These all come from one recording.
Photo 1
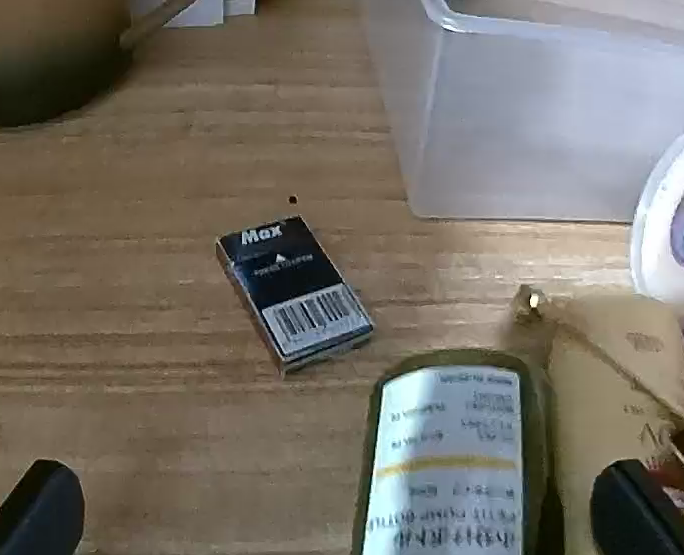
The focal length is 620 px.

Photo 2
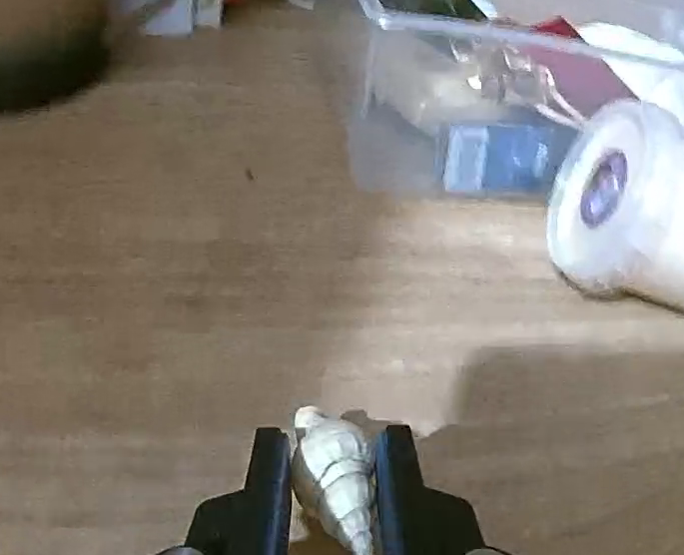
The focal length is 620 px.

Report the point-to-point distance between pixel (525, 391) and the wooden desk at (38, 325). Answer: ~14.4 cm
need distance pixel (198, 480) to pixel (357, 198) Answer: I get 12.2 cm.
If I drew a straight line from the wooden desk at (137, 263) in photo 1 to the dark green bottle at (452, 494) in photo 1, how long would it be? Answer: That's roughly 11.5 cm.
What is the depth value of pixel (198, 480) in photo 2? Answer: Roughly 13.9 cm from the viewpoint.
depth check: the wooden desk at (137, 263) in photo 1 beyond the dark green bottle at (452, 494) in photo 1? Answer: yes
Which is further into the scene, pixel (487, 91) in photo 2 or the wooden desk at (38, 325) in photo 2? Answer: The farther one is pixel (487, 91) in photo 2.
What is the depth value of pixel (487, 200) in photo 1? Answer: The camera is 19.2 cm from pixel (487, 200) in photo 1.
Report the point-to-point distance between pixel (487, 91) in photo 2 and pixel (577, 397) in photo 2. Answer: That's roughly 10.4 cm.
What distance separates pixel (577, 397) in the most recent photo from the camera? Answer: I'd say 17.5 cm.
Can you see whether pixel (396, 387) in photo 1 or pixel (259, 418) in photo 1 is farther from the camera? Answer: Pixel (259, 418) in photo 1, I'd say.
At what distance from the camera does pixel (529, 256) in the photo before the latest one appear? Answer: Pixel (529, 256) in the photo before the latest one sits about 19.2 cm away.
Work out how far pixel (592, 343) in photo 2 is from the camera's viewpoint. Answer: It's about 19.2 cm away.
